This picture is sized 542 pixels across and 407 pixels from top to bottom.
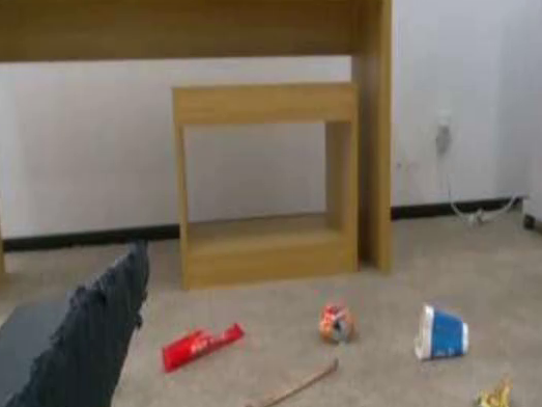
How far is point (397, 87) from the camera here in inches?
89.22

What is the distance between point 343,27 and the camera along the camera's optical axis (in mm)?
1861

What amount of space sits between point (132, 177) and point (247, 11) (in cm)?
75.9

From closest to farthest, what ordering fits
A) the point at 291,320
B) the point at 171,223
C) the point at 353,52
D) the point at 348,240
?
the point at 291,320 → the point at 348,240 → the point at 353,52 → the point at 171,223

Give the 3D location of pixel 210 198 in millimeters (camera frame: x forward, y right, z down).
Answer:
(2201, -254, -11)

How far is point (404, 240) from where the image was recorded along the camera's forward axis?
2.002 metres

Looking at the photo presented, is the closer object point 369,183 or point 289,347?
point 289,347

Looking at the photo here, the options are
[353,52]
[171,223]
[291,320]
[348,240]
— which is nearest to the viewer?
[291,320]

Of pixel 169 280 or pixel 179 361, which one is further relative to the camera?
pixel 169 280

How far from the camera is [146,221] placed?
2179 mm

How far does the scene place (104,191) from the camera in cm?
215.4

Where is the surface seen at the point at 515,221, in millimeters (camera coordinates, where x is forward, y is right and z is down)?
(2191, 1126, 60)

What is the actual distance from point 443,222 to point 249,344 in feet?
4.281

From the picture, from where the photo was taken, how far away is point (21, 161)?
6.915 ft

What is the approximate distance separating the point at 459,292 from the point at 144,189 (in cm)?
133.6

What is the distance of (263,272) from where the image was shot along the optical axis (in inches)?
64.14

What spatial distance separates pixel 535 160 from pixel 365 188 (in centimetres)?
81.1

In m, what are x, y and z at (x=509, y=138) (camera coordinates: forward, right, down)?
(2.345, 1.161, -0.238)

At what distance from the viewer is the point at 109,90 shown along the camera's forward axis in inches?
83.95

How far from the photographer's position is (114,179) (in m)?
2.156

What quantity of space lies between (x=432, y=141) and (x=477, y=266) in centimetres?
74.0

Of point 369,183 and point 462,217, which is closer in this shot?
point 369,183

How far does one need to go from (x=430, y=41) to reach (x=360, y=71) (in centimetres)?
65.2
